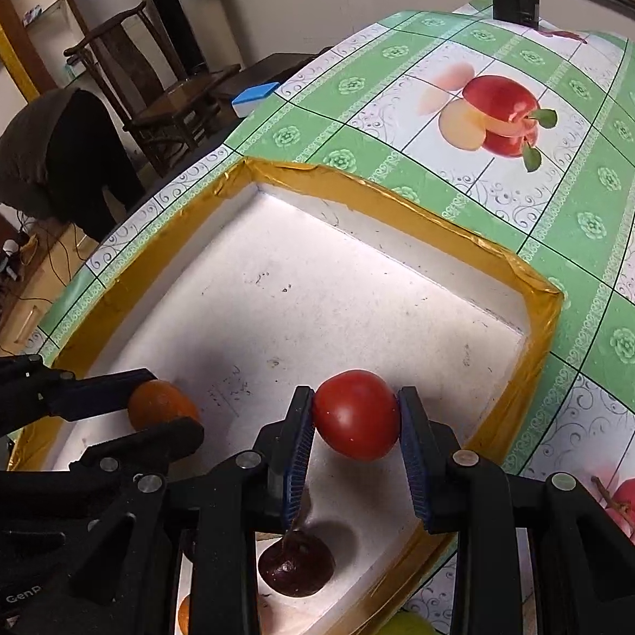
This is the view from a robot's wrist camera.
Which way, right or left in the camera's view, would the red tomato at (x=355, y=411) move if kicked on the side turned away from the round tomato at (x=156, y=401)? left
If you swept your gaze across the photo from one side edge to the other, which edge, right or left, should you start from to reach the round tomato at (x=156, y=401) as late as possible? right
